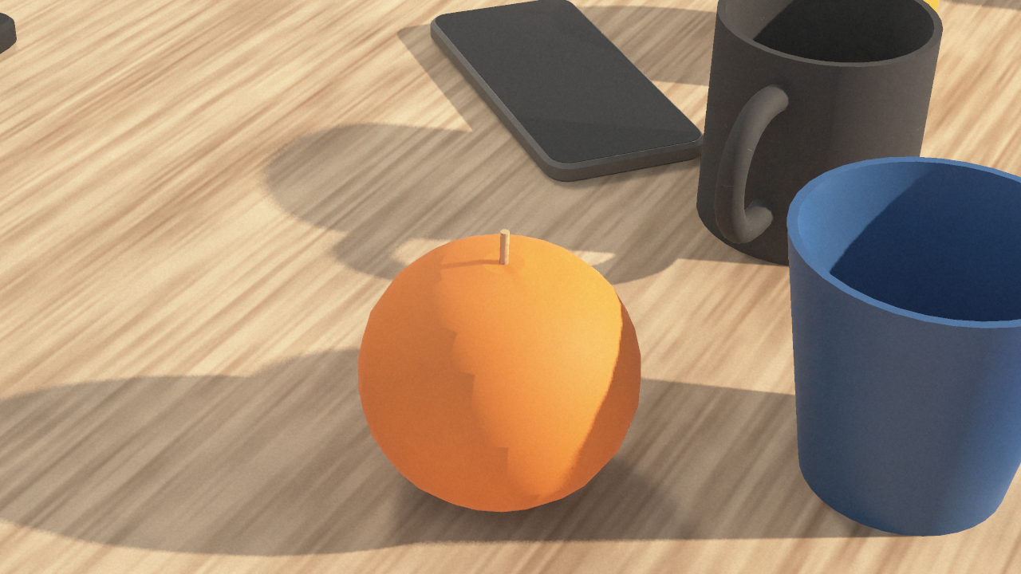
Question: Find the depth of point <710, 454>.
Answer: 556 mm.

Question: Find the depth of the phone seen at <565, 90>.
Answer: 734 mm.

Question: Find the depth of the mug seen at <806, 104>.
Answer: 611 mm.

